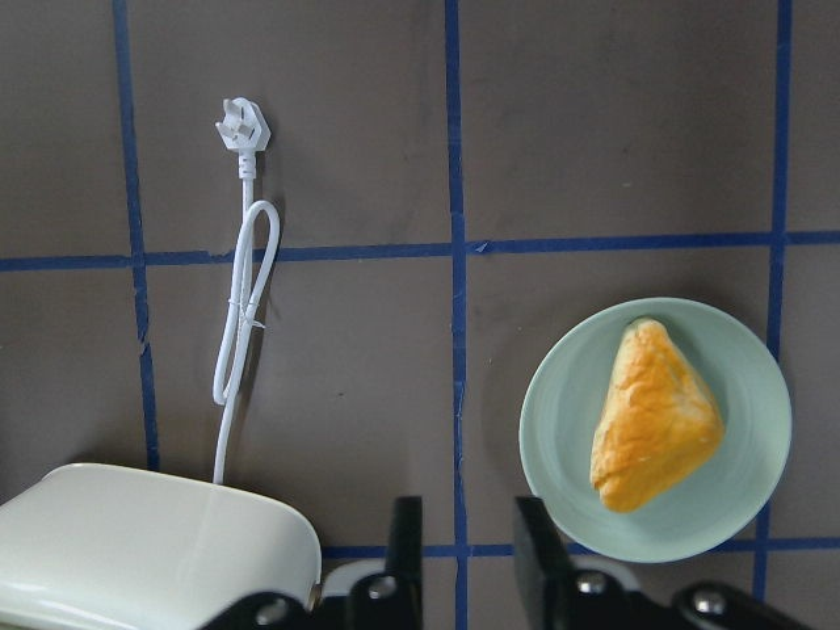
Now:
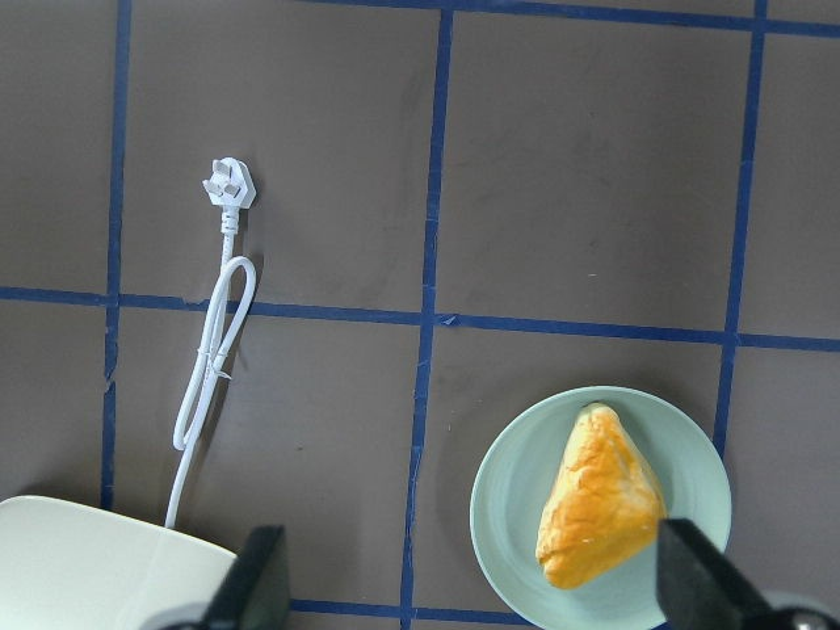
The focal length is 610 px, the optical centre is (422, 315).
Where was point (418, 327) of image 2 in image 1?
[449, 258]
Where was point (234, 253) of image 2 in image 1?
[254, 198]
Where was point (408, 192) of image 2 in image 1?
[427, 117]
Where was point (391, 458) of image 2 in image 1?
[434, 395]
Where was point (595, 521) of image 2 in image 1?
[650, 438]
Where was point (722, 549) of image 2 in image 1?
[784, 459]
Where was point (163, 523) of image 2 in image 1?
[212, 479]
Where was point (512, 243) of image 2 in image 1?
[540, 160]
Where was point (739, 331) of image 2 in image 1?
[787, 229]
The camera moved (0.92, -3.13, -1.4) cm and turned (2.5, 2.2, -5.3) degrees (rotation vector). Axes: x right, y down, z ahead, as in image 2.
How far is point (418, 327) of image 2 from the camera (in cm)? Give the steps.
Match in image 1: (449, 258)
Lens distortion: small
Corrected for the turn = (449, 258) rotated by (-2.5, -2.2, 5.3) degrees = (429, 286)
Disparity in y = 286 - 327 = -41 px
Pixels from centre = 286 - 315 = -29 px
Depth = (focal length * move down - pixels from centre * move ahead) / disparity = (610 * (-3.13) - (-29) * (-1.4)) / (-41) = (-1909.3 - 40.6) / (-41) = -1949.9 / (-41) = 47.6 cm
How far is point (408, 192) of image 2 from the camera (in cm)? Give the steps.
Match in image 1: (427, 117)
Lens distortion: small
Corrected for the turn = (427, 117) rotated by (-2.5, -2.2, 5.3) degrees = (421, 146)
Disparity in y = 146 - 192 = -46 px
Pixels from centre = 146 - 315 = -169 px
Depth = (focal length * move down - pixels from centre * move ahead) / disparity = (610 * (-3.13) - (-169) * (-1.4)) / (-46) = (-1909.3 - 236.6) / (-46) = -2145.9 / (-46) = 46.6 cm
